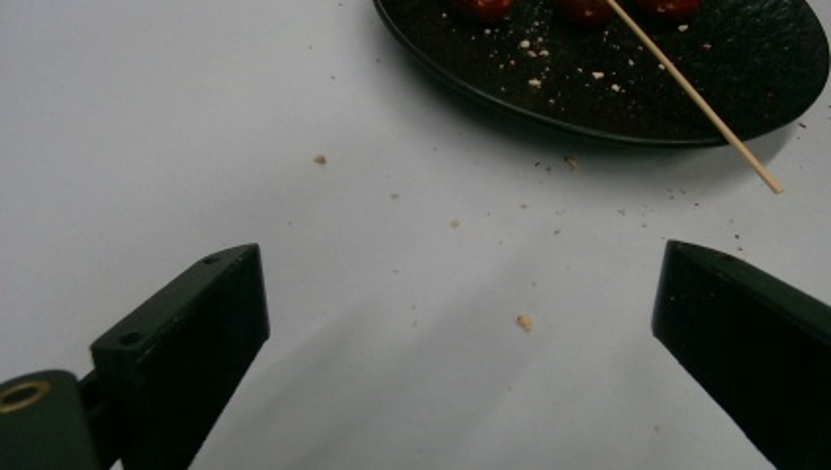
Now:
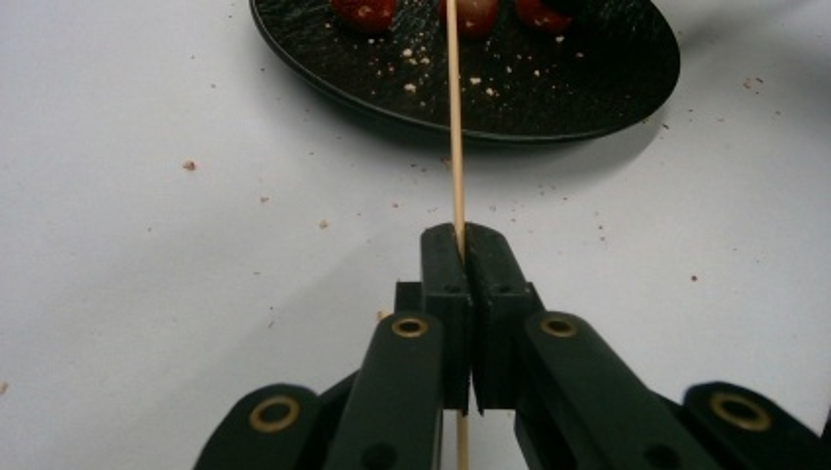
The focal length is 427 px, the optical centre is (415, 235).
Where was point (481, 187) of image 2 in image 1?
[607, 189]
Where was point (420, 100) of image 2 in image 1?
[548, 98]
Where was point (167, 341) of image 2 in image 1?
[320, 335]
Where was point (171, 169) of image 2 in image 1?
[303, 163]
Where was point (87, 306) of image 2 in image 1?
hidden
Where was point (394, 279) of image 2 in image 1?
[530, 283]
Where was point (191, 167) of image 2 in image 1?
[322, 161]
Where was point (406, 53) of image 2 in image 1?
[524, 45]
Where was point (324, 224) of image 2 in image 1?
[455, 223]
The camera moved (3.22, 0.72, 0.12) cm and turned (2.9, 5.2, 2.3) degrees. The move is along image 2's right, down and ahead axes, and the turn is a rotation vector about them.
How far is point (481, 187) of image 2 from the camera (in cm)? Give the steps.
In image 1: (607, 189)
Lens distortion: small
Without the rotation = (607, 189) rotated by (-2.9, -5.2, -2.3) degrees = (560, 205)
Disparity in x = 560 - 481 = 79 px
Pixels from centre = 560 - 415 = 145 px
Depth = (focal length * move right - pixels from centre * move ahead) / disparity = (427 * 3.22 - 145 * 0.12) / 79 = (1374.94 - 17.4) / 79 = 1357.54 / 79 = 17.2 cm
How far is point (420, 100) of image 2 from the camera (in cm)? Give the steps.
In image 1: (548, 98)
Lens distortion: small
Without the rotation = (548, 98) rotated by (-2.9, -5.2, -2.3) degrees = (500, 120)
Disparity in x = 500 - 420 = 80 px
Pixels from centre = 500 - 415 = 85 px
Depth = (focal length * move right - pixels from centre * move ahead) / disparity = (427 * 3.22 - 85 * 0.12) / 80 = (1374.94 - 10.2) / 80 = 1364.74 / 80 = 17.1 cm
